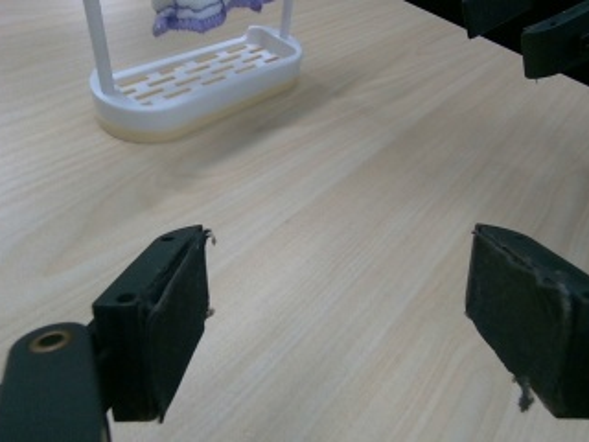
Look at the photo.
Operator: Tell me the distance from the viewpoint to the spot at (2, 284). Use inches.
Robot: around 7.0 inches
Operator: The spot at (2, 284) to the spot at (540, 363), how far (inches)?
Robot: around 8.0 inches
Operator: Tell me: the spot at (80, 100) or the spot at (30, 150), which is nearer the camera?
Robot: the spot at (30, 150)
Operator: Estimate the distance that separates the spot at (30, 150) and the spot at (497, 323). Use inches.
Robot: around 10.0 inches
